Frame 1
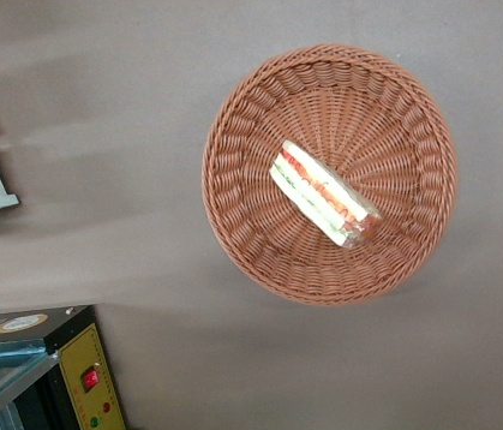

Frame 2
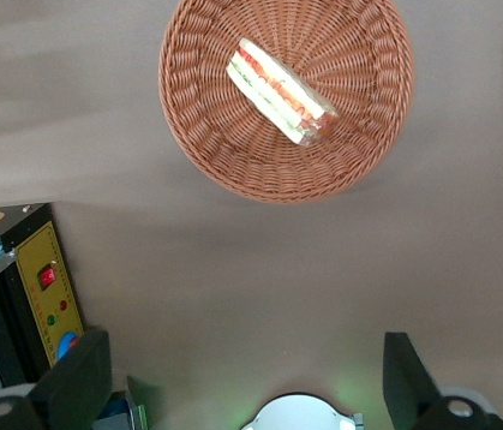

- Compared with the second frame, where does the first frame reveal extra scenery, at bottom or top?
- Top
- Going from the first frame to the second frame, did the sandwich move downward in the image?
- No
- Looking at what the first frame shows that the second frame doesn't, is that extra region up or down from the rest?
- Up
